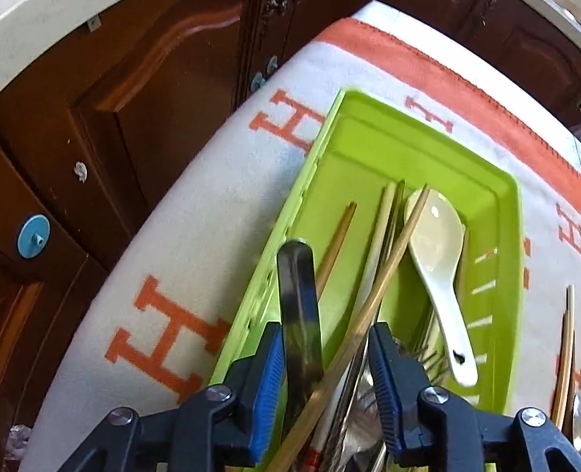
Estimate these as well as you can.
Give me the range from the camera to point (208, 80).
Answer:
0.379 meters
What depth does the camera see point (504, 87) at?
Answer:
0.308 meters
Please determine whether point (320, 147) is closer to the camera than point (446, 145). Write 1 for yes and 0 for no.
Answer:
1
